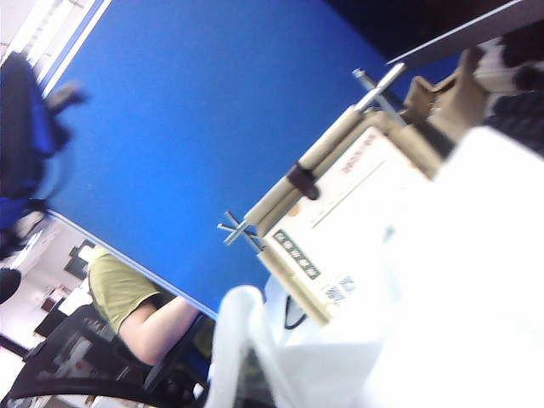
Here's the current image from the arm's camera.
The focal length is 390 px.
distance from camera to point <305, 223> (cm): 36.6
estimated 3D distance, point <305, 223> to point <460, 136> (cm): 20.9
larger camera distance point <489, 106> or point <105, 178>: point <105, 178>
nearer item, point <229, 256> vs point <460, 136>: point <460, 136>
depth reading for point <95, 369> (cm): 102.2
